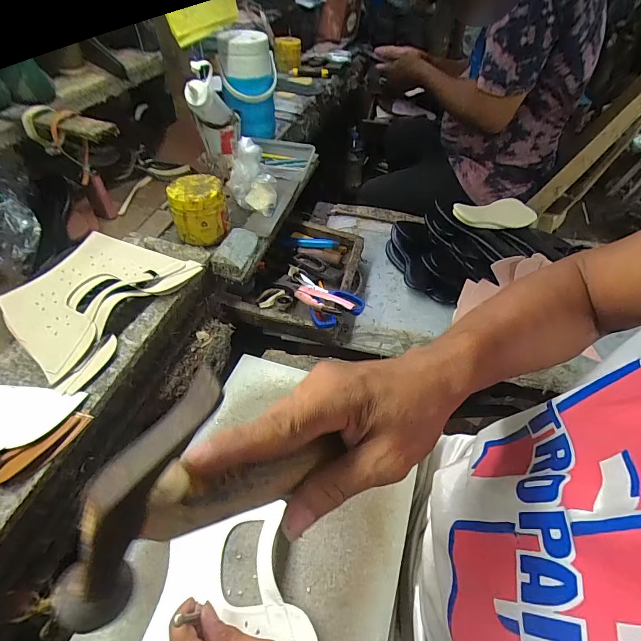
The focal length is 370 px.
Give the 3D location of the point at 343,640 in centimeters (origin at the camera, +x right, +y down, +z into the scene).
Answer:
(2.1, 29.5, 34.2)

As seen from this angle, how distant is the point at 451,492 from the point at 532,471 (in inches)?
3.86

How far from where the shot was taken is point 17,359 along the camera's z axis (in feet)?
1.487

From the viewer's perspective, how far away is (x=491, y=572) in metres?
0.286

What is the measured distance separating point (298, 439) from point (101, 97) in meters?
0.712

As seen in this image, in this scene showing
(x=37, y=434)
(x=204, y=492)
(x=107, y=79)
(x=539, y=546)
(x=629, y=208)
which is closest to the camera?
(x=204, y=492)

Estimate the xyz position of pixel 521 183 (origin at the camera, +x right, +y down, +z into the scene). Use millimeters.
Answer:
(572, -389, 1051)

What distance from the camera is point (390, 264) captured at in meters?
0.883

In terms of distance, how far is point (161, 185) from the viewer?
0.772 meters

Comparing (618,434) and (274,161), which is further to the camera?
(274,161)

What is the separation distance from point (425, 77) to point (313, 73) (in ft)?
1.247

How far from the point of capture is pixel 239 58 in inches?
30.81

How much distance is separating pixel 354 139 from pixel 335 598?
1.570 meters

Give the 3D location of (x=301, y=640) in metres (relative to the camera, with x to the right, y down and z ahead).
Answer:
(-0.017, 0.284, 0.328)

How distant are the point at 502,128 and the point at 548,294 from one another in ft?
2.676

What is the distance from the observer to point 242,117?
846 millimetres

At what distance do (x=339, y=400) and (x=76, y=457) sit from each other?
0.378 meters

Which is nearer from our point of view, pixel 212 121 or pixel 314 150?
pixel 212 121

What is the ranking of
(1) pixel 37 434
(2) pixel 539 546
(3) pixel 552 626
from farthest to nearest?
1. (1) pixel 37 434
2. (2) pixel 539 546
3. (3) pixel 552 626

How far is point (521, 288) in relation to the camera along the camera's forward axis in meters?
0.346

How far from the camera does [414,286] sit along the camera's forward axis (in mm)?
800

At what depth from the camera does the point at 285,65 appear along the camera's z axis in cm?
122.6
